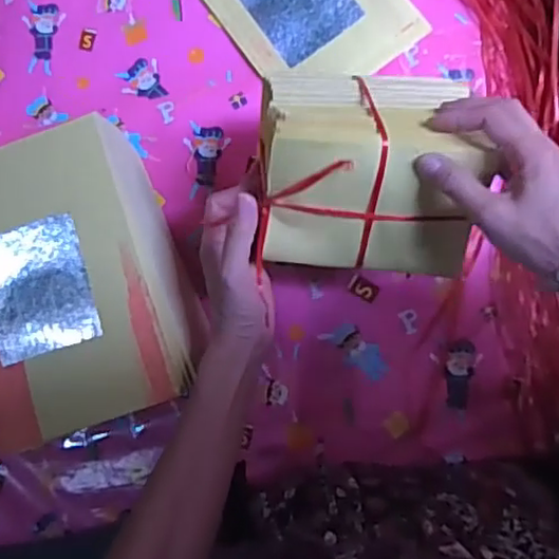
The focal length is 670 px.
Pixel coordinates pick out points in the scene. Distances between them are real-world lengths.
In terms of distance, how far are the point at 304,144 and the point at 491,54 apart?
283mm

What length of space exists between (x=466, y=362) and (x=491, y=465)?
0.294 feet

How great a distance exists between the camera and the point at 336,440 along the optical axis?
64.7 cm

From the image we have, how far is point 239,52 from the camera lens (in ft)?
2.13

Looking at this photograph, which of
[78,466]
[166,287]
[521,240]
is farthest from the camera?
[78,466]

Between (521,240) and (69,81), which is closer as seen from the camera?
(521,240)

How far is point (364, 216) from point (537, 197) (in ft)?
0.39

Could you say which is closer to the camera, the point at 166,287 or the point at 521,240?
the point at 521,240

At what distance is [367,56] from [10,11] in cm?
37.8

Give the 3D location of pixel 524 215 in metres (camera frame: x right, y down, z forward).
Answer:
(0.155, -0.044, 0.436)

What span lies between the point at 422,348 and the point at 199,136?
0.29m

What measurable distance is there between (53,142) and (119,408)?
22.4 cm

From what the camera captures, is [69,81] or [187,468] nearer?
[187,468]

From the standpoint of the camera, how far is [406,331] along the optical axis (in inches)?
25.31

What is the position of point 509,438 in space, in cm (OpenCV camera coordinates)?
(20.1, 13.5, 63.1)

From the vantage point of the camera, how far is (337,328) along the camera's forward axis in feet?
2.13

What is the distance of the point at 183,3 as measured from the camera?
0.65 meters

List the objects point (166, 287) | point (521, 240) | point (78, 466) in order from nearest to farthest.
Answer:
1. point (521, 240)
2. point (166, 287)
3. point (78, 466)

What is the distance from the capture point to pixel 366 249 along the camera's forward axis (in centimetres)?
51.6

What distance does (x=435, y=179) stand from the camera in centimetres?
46.2

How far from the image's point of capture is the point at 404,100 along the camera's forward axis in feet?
1.65

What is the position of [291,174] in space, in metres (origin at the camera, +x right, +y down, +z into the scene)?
(0.007, -0.076, 0.470)

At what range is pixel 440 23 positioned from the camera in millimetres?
637
